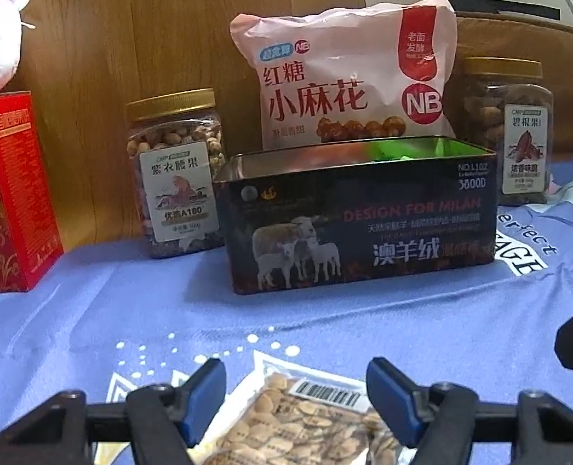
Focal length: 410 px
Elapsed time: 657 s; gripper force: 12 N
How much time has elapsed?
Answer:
The elapsed time is 657 s.
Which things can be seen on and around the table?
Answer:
Black box, lidded jars, pink snack bag, red box, clear packet of nuts, blue tablecloth, black gripper
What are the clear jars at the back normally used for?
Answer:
Storing nuts or snacks
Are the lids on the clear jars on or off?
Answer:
On
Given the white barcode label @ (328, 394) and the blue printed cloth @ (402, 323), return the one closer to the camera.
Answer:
white barcode label
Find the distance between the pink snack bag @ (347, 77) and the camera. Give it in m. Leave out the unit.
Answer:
0.380
